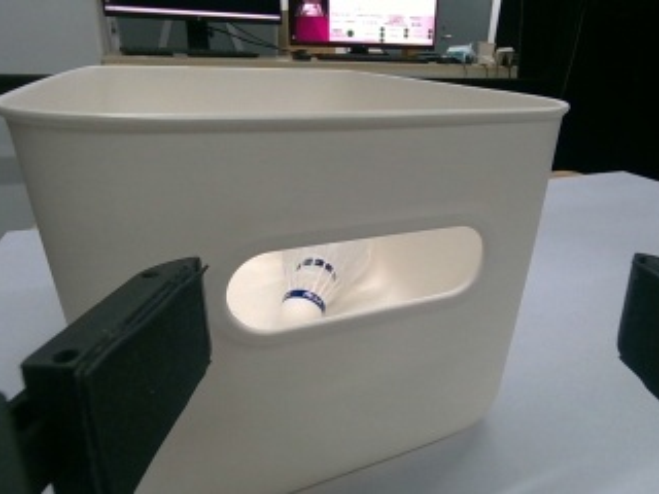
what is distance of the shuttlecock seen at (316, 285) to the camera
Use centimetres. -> 27.6 cm
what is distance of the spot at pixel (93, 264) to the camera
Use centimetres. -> 11.9 cm
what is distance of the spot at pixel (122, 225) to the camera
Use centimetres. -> 11.4 cm
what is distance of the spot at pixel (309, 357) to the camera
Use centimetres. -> 14.8 cm
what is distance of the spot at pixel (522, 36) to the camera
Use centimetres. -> 151.6 cm
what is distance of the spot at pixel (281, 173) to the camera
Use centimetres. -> 11.8 cm
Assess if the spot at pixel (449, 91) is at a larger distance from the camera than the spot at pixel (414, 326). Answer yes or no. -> yes
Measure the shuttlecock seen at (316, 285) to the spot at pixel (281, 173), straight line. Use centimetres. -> 16.3 cm
